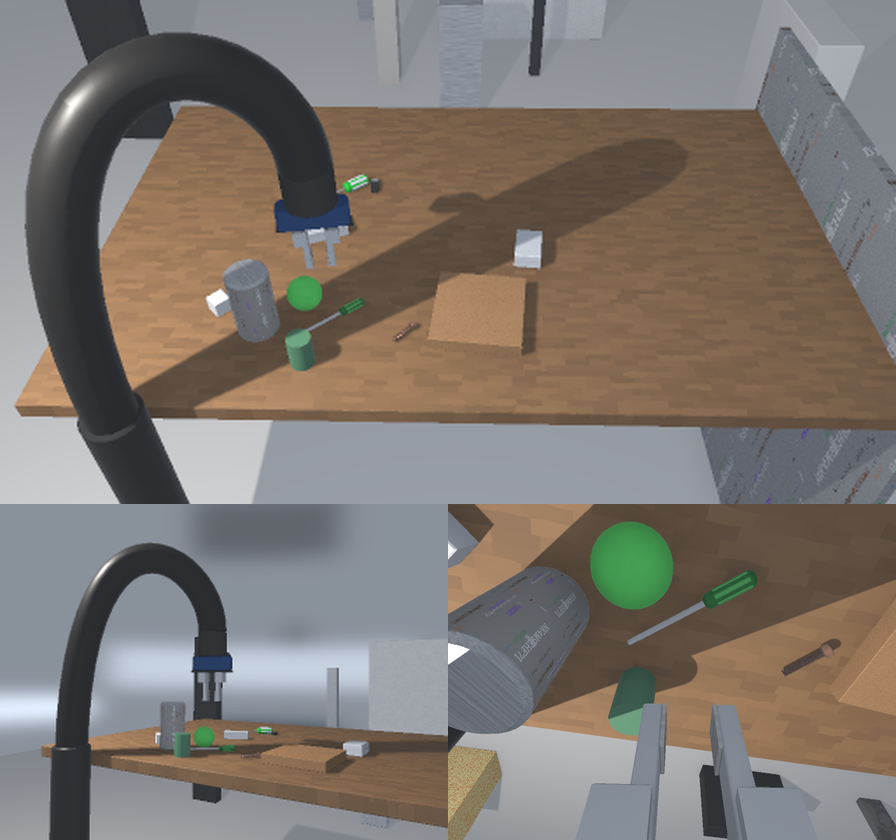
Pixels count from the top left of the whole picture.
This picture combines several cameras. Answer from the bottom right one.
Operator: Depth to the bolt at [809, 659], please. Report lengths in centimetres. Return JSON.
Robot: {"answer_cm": 26.0}
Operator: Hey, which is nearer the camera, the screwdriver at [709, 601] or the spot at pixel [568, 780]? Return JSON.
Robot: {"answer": "screwdriver at [709, 601]"}
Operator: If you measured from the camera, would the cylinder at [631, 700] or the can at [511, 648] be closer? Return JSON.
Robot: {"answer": "can"}
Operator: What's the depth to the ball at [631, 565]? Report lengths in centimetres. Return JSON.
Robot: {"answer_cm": 17.0}
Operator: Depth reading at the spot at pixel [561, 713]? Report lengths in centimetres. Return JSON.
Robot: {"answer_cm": 31.4}
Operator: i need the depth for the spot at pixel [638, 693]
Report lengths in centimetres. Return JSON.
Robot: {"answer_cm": 24.5}
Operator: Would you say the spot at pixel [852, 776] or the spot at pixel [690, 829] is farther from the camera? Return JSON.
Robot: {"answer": "spot at pixel [690, 829]"}
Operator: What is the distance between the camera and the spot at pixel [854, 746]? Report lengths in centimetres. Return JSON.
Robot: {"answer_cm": 33.4}
